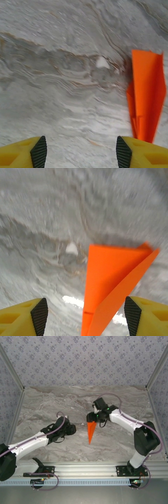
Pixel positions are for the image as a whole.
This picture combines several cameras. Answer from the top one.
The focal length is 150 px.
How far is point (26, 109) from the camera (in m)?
0.173
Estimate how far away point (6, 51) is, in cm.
17.4
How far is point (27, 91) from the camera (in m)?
0.176
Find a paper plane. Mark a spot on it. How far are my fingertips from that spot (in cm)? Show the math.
Where the fingertips would meet: at (81, 144), depth ≈ 9.3 cm
Paper plane: at (146, 92), depth ≈ 22.4 cm
Forward = object depth − fingertip depth = 22.4 − 9.3 = 13.1 cm
Right of the fingertips ≈ 9.9 cm
Down from the fingertips ≈ -2.9 cm
Straight-line distance = √(forward² + right² + down²) = √(13.1² + 9.9² + (-2.9)²) = 16.7 cm
